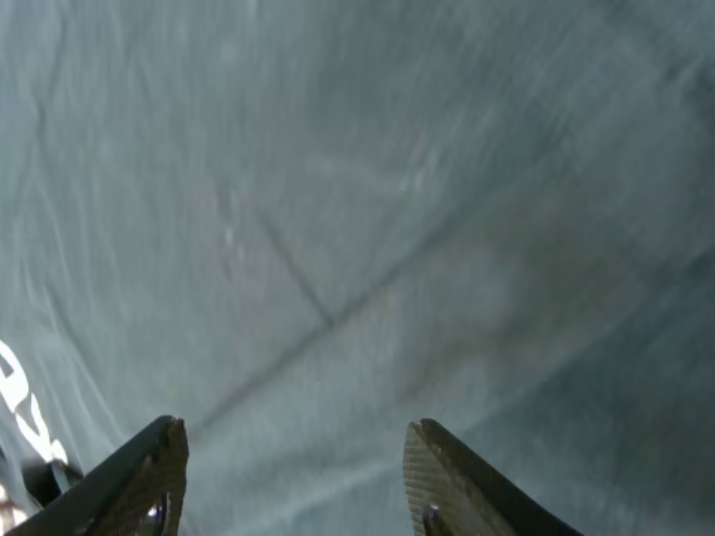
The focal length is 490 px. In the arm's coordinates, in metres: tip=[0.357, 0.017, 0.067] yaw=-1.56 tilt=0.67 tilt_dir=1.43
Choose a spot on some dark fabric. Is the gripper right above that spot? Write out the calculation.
Dark fabric: at (316, 218)
Going straight down, the gripper lands at: (446, 313)
Error right in the picture ≈ -0.052 m
Error up in the picture ≈ 0.024 m
Picture right, in the arm's axes = (cos(yaw), sin(yaw)) = (cos(-1.56), sin(-1.56)) = (0.011, -1.000)
Picture up, in the arm's axes = (-sin(yaw), cos(yaw)) = (1.000, 0.011)
Move = error right * picture right + error up * picture up = -0.052 * (0.011, -1.000) + 0.024 * (1.000, 0.011) = (0.023, 0.052) m
New position = tip + move = (0.357, 0.017) + (0.023, 0.052) = (0.380, 0.069) m
Length of the move = sqrt(0.023^2 + 0.052^2) = 0.057 m
Lined up (within 0.02 m)? 0.057 >= 0.02, so no
